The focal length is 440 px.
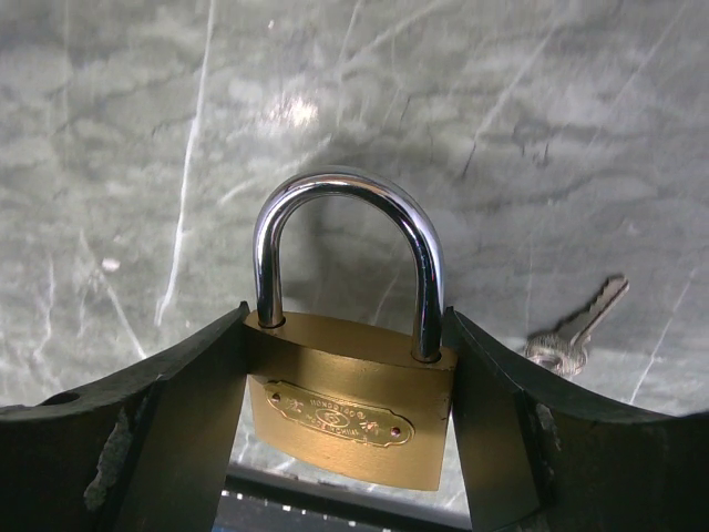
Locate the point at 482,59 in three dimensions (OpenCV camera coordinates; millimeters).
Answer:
(28, -48, 102)

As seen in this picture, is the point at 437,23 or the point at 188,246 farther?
the point at 188,246

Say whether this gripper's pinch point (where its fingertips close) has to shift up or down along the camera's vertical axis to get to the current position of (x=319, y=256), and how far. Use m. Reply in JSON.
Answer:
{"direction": "up", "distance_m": 0.021}

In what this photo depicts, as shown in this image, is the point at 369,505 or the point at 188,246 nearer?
the point at 188,246

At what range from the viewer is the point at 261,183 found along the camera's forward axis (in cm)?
13.5

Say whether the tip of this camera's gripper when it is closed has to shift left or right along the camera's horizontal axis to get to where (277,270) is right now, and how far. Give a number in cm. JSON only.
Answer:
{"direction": "left", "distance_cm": 2.0}

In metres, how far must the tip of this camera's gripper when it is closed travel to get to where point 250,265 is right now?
0.040

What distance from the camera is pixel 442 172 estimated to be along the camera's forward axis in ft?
0.396

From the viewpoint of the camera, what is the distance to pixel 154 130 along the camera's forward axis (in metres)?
0.132

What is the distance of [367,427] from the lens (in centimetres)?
12.6

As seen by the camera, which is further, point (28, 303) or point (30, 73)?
point (28, 303)

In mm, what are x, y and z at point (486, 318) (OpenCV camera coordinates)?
(42, 19, 147)

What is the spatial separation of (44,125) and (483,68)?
0.447 feet

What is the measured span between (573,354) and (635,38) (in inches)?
3.83

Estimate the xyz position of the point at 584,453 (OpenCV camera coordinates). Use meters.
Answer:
(0.027, 0.023, 0.052)

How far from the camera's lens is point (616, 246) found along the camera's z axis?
0.122 meters

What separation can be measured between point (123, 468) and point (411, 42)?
0.341 feet

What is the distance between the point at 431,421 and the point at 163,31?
0.127m

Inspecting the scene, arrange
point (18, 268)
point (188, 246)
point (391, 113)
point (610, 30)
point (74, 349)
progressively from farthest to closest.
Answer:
1. point (74, 349)
2. point (18, 268)
3. point (188, 246)
4. point (391, 113)
5. point (610, 30)

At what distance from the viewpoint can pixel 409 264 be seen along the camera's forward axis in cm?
14.1

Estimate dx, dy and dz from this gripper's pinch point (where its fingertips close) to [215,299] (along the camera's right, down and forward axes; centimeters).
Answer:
(-5.2, -0.4, 2.1)

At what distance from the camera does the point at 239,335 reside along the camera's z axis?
12.8 centimetres

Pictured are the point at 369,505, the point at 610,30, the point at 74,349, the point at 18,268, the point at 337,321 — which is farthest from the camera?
the point at 369,505

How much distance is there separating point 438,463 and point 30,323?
20.2cm

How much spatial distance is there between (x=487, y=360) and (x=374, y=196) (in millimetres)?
47

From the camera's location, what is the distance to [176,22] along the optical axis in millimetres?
112

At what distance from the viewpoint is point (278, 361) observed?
13.0 cm
